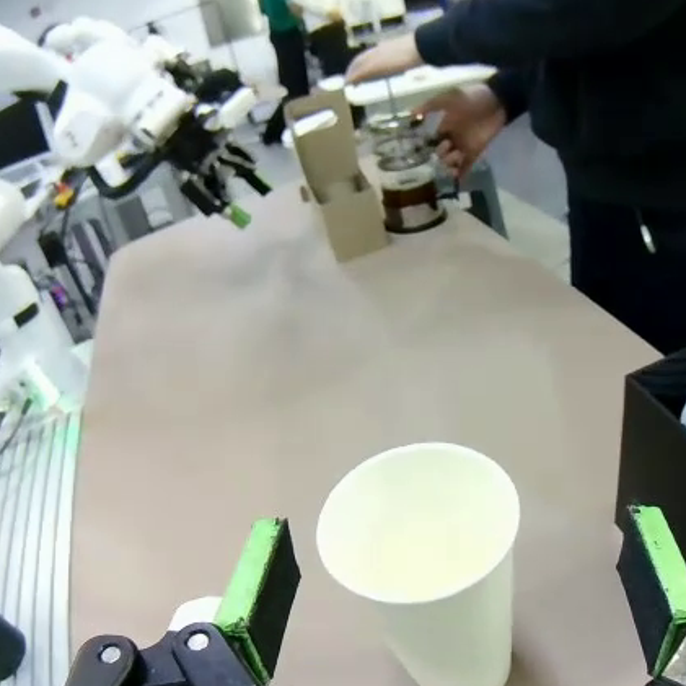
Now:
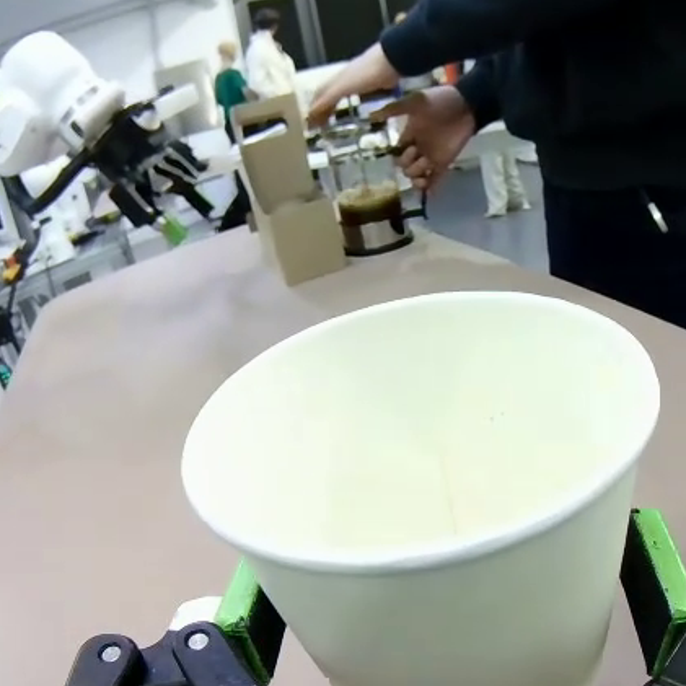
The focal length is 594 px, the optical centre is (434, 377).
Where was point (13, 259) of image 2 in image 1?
[64, 184]
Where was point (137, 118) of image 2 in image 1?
[204, 123]
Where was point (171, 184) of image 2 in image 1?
[234, 172]
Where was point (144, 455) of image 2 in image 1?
[228, 427]
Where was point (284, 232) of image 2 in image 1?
[333, 218]
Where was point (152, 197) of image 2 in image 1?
[218, 190]
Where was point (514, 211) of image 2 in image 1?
hidden
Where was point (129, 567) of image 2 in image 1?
[228, 521]
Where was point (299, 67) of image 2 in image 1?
out of view
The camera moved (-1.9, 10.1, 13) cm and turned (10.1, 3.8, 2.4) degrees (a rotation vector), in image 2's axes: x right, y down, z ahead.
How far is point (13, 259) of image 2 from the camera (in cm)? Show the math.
Same point in image 1: (64, 184)
Lens distortion: too large to triangulate
Depth ≈ 208.0 cm
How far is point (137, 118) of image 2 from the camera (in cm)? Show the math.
Same point in image 1: (204, 123)
Lens distortion: too large to triangulate
Depth ≈ 58.1 cm
